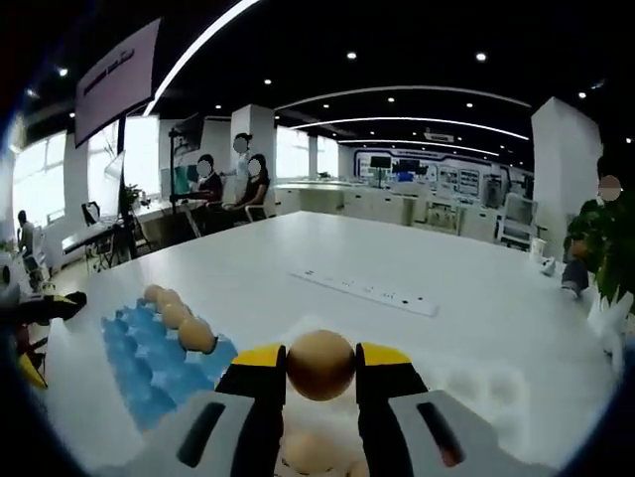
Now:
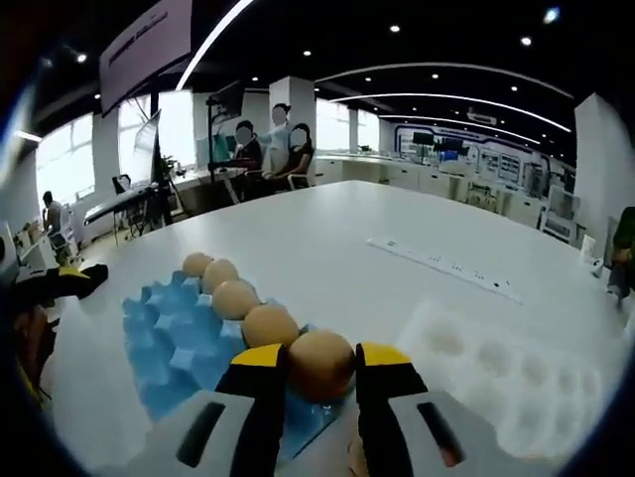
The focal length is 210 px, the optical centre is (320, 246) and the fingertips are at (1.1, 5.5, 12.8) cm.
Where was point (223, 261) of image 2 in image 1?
[172, 292]
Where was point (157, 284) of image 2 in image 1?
[126, 308]
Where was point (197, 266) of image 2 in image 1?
[156, 296]
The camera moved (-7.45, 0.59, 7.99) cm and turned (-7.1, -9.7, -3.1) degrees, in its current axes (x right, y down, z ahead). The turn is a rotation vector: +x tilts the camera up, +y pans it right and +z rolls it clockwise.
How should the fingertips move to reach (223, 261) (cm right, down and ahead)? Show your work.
Match in image 1: (172, 292)
Lens distortion: too large to triangulate
Depth by eye ~ 20.3 cm
Right of the camera ~ -10.2 cm
Down from the camera ~ 1.6 cm
Offset = (right, down, depth) - fingertips = (-10.2, 1.6, 20.3) - (1.1, 5.5, 12.8) = (-11.3, -3.9, 7.5) cm
Between the fingers? no
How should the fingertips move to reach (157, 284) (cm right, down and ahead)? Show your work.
Match in image 1: (126, 308)
Lens distortion: too large to triangulate
Depth by eye ~ 19.9 cm
Right of the camera ~ -20.3 cm
Down from the camera ~ 4.7 cm
Offset = (right, down, depth) - fingertips = (-20.3, 4.7, 19.9) - (1.1, 5.5, 12.8) = (-21.4, -0.8, 7.1) cm
Between the fingers? no
